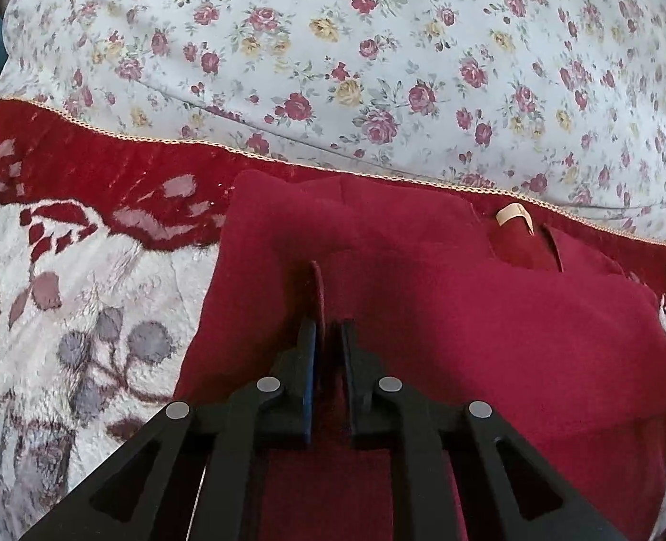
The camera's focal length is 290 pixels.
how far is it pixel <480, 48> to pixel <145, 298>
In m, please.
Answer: 0.334
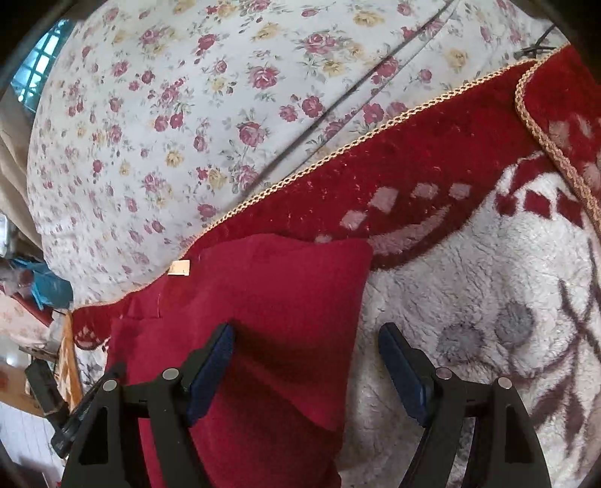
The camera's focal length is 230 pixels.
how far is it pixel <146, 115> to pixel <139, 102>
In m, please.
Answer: 0.027
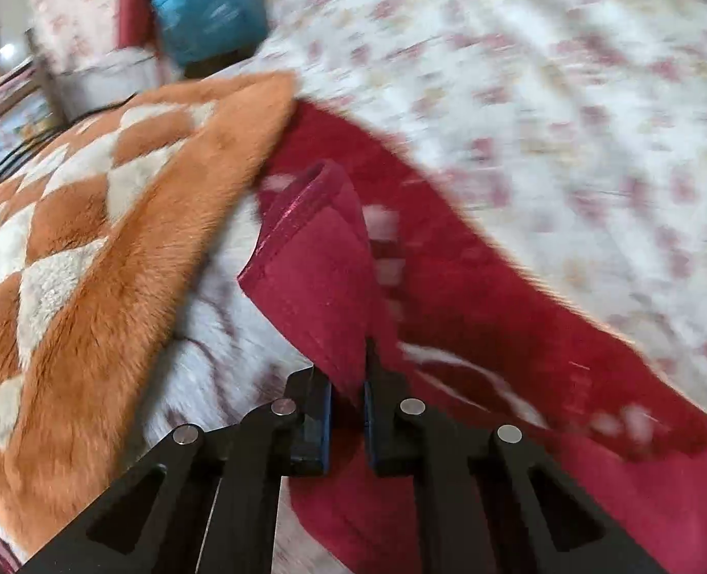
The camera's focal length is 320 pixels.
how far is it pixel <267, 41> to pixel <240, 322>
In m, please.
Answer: 0.482
